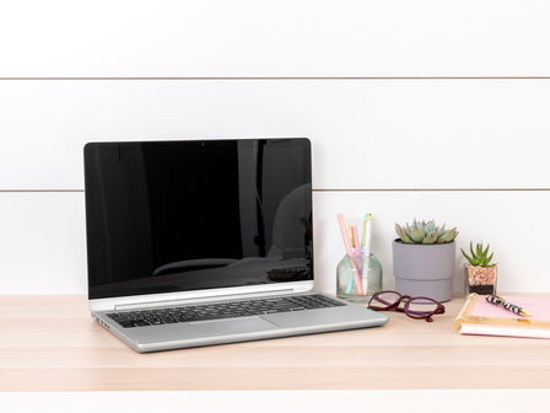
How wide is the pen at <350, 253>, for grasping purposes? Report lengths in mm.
roughly 8 millimetres
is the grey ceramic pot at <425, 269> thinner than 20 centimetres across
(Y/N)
Y
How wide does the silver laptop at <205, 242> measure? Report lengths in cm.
roughly 33.3 centimetres
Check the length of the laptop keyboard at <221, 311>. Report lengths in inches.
roughly 13.4 inches
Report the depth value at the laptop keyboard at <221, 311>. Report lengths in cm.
roughly 172.9 centimetres
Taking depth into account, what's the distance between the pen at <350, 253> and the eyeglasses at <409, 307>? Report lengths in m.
roughly 0.135 metres
